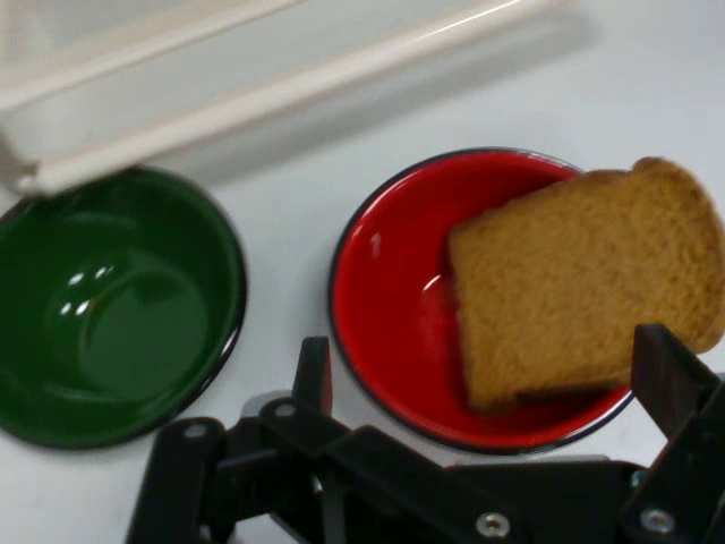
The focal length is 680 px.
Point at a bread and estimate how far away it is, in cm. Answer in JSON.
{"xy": [579, 285], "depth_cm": 32.1}
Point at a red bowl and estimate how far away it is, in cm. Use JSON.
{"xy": [397, 306], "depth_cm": 37.8}
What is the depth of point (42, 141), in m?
0.468
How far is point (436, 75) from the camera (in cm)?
44.8
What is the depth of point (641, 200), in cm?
30.6
